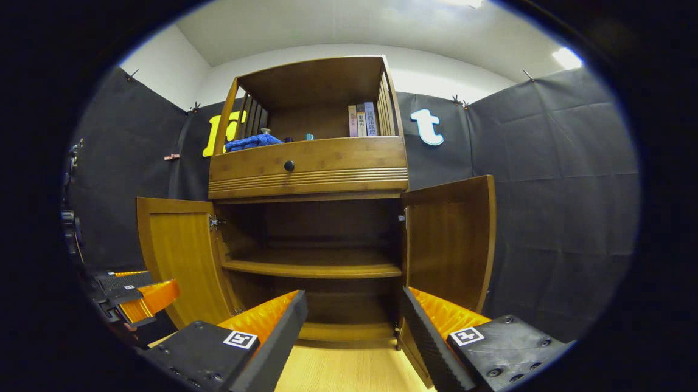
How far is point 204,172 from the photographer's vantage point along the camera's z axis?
85.2cm

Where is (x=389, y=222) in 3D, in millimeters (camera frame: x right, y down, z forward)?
(178, 129, 828)

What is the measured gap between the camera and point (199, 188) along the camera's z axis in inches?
33.17

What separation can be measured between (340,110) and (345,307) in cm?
100.6

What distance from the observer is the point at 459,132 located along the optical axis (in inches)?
41.68

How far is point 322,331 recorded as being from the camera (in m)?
0.496

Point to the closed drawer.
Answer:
[307,166]

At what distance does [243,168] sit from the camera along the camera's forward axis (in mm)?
457

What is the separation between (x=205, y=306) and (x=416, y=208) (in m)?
0.579

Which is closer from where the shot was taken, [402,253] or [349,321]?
[402,253]

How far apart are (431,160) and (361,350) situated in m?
1.080

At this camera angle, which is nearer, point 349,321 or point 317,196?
point 317,196

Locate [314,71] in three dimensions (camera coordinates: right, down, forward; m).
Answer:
(-0.128, -0.535, 0.586)

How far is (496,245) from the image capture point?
0.804 meters

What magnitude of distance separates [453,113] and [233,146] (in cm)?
129.3

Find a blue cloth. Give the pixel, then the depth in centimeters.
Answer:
(251, 142), 50.7 centimeters

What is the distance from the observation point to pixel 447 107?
108.4cm

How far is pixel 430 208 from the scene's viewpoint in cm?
31.1

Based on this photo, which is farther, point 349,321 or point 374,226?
point 374,226
